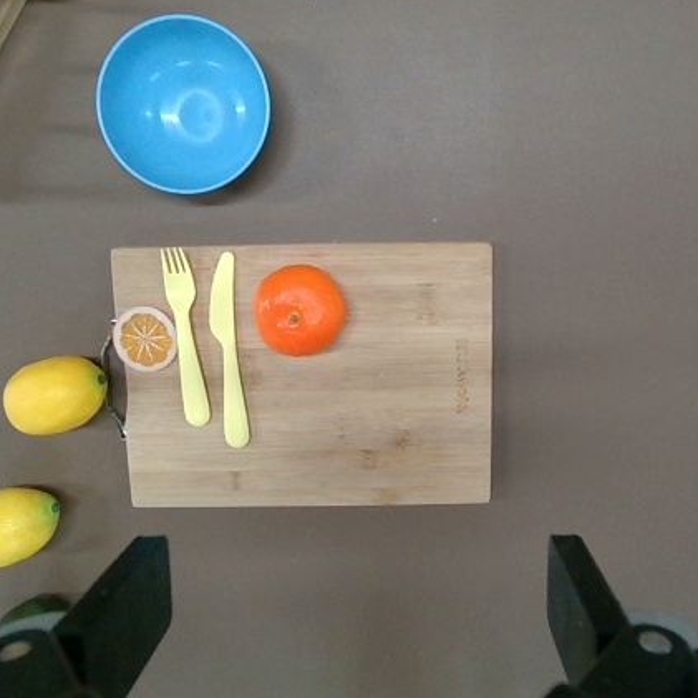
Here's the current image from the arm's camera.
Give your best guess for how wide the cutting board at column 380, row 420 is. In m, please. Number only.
0.322
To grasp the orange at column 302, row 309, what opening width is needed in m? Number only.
0.072
